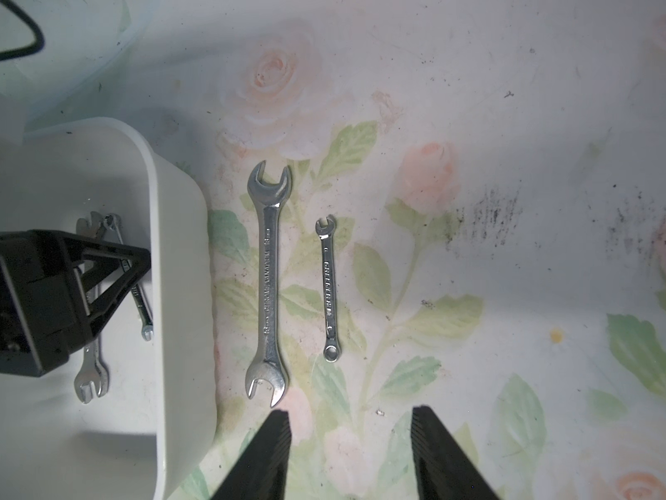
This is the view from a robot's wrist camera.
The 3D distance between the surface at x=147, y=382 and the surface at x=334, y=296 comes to seventeen centimetres.
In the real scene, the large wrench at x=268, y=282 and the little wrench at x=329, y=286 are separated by five centimetres, point to point.
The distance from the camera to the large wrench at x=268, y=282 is twenty-two centimetres.
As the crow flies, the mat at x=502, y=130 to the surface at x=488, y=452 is twenty centimetres.
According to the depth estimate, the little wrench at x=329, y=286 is twenty-one centimetres from the camera.
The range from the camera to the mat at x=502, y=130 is nineteen centimetres.
